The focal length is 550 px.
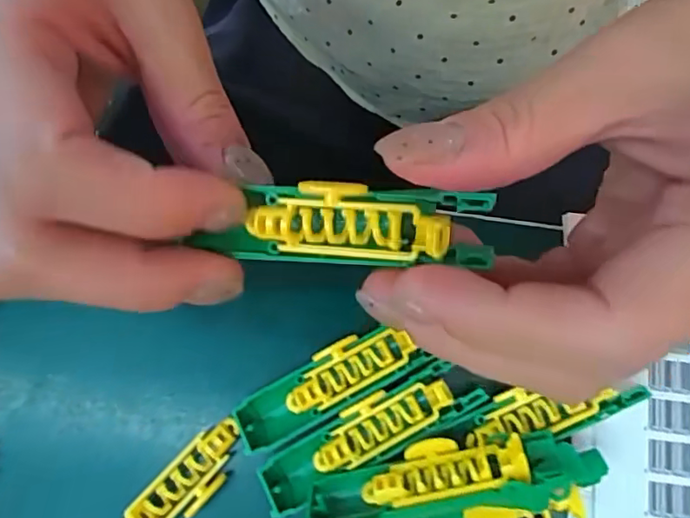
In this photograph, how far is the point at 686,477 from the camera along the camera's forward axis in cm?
18.4

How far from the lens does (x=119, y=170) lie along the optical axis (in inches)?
4.51

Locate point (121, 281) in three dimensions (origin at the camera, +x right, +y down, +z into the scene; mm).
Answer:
(-50, 4, 128)

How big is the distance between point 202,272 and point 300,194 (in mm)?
30

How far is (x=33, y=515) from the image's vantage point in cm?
20.8

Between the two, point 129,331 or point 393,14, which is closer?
point 129,331

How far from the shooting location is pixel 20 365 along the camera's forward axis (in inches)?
8.56

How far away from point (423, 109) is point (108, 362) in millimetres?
228

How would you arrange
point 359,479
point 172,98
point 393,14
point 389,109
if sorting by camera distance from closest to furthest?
point 172,98, point 359,479, point 393,14, point 389,109

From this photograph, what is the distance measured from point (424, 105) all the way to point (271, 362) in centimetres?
20.1

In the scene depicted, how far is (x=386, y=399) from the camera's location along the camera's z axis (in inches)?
7.49

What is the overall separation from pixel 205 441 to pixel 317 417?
0.129ft

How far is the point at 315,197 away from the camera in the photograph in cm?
13.1

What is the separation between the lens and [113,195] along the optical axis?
4.50 inches

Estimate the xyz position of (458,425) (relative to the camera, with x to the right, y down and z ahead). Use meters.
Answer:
(0.039, 0.054, 0.188)

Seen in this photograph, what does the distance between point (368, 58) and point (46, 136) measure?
0.24 metres

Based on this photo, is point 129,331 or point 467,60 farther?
point 467,60

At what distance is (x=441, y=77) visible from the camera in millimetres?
307

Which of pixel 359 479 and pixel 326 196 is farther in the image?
pixel 359 479

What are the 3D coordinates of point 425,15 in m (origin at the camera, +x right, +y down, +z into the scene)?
(0.044, -0.134, 0.283)

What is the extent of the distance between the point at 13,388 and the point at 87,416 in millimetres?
31

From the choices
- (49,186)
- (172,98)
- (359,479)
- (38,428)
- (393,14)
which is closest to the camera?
(49,186)

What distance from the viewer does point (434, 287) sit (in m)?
0.11
